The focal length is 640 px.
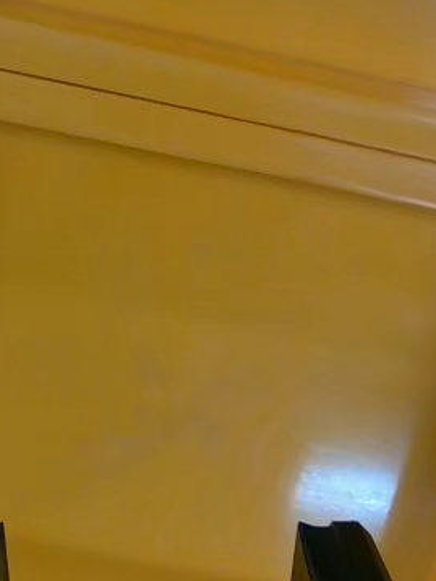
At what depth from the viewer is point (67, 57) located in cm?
18.6

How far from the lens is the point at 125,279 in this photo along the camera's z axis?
28.4cm

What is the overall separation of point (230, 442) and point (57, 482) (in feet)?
0.296

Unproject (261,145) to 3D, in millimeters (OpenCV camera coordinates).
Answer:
(14, -46, 200)

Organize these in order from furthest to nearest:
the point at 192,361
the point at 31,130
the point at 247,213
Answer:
the point at 192,361 > the point at 247,213 > the point at 31,130

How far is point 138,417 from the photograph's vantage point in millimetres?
315

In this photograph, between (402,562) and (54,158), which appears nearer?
(54,158)

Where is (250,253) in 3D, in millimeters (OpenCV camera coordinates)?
(14, -16, 284)

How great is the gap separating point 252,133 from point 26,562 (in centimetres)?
26.9

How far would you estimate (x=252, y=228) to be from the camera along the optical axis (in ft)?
0.916

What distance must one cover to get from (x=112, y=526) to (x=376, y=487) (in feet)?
0.448

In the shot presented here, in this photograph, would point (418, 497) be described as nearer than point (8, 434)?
No

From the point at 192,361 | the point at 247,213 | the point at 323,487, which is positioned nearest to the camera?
the point at 247,213

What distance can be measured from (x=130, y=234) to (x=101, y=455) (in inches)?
4.61

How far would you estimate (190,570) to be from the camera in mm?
356

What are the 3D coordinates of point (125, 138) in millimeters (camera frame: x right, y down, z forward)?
(-29, -48, 196)

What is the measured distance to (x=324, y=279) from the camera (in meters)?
0.292

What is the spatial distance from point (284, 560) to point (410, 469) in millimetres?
83

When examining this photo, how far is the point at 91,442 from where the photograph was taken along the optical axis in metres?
0.318

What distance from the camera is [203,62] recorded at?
0.624ft

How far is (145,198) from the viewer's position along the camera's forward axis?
0.885 feet

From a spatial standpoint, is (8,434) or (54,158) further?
(8,434)

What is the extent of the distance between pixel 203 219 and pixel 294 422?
0.371 feet
